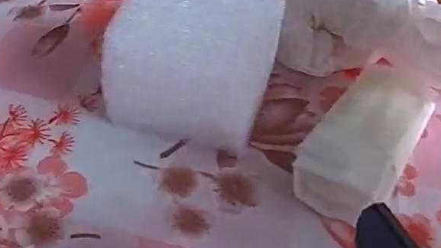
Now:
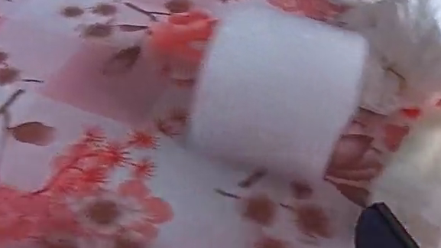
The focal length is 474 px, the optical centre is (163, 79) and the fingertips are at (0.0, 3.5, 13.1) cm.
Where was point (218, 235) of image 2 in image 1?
[134, 207]
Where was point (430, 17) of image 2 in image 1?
out of view
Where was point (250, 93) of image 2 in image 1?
[166, 62]
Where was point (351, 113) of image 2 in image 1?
[269, 76]
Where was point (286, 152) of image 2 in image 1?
[205, 120]
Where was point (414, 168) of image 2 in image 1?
[346, 130]
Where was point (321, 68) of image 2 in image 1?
[238, 32]
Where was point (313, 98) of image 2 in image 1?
[230, 63]
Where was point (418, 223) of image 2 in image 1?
[340, 186]
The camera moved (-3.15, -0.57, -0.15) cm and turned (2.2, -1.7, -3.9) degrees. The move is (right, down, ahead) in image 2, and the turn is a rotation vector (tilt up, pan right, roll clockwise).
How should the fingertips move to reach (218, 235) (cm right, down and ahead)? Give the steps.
Match in image 1: (134, 207)
Lens distortion: small
Corrected for the turn = (134, 207) rotated by (-2.2, 1.7, 3.9) degrees = (139, 225)
Shift in x = 139 - 218 = -79 px
Pixels from centre = 139 - 163 = -24 px
Depth = (focal length · move right - pixels from centre · move ahead) / shift = (474 · (-3.15) - (-24) · (-0.15)) / (-79) = (-1493.1 - 3.6) / (-79) = -1496.7 / (-79) = 18.9 cm
Right of the camera ≈ 2.3 cm
Down from the camera ≈ 6.5 cm
From the fingertips = (right, down, depth) - fingertips = (2.3, 6.5, 18.9) - (0.0, 3.5, 13.1) = (2.3, 3.0, 5.8) cm
Would the fingertips close on that exact spot? no
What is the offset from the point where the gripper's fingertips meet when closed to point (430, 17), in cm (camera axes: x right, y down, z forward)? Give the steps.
Match in image 1: out of view, so can't triangulate
Depth by eye ≈ 20.4 cm
Right of the camera ≈ 13.1 cm
Down from the camera ≈ -3.0 cm
From the fingertips = (right, down, depth) - fingertips = (13.1, -3.0, 20.4) - (0.0, 3.5, 13.1) = (13.1, -6.5, 7.3) cm
Would the fingertips close on that exact spot? no
